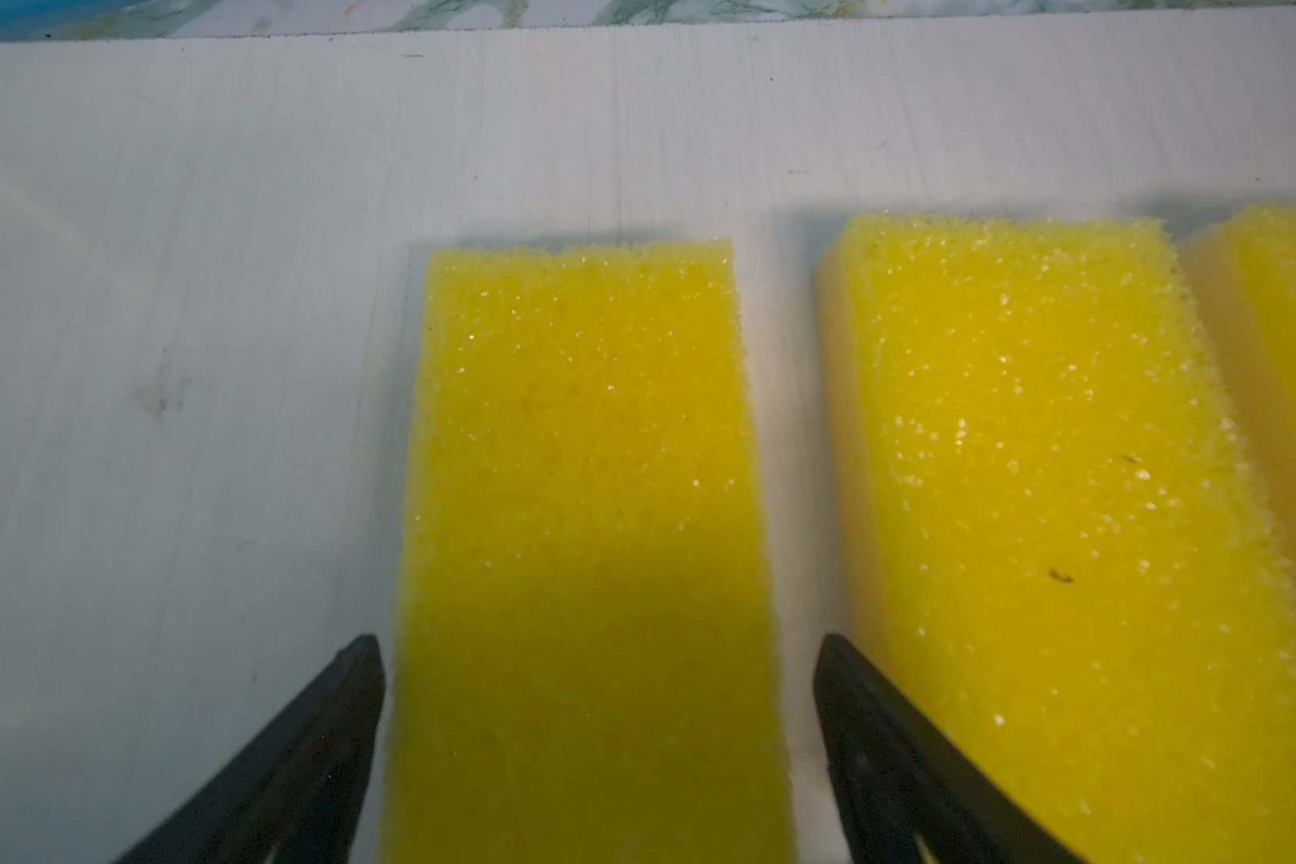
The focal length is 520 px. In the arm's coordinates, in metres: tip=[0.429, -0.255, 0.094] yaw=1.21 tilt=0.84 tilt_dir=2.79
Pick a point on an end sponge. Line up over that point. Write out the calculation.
End sponge: pixel (583, 494)
Going straight down, the gripper lands at: (590, 664)
Offset right in the image ~ -0.001 m
Offset up in the image ~ 0.028 m
Image right, in the arm's axes = (cos(yaw), sin(yaw)) = (cos(1.21), sin(1.21)) = (0.353, 0.936)
Image up, in the arm's axes = (-sin(yaw), cos(yaw)) = (-0.936, 0.353)
Move = offset right * image right + offset up * image up = -0.001 * (0.353, 0.936) + 0.028 * (-0.936, 0.353) = (-0.027, 0.009) m
Goal = tip + move = (0.429, -0.255) + (-0.027, 0.009) = (0.402, -0.246) m
Length of the move = sqrt((-0.027)**2 + 0.009**2) = 0.028 m
Already lined up (within 0.02 m)? 0.028 >= 0.02, so no
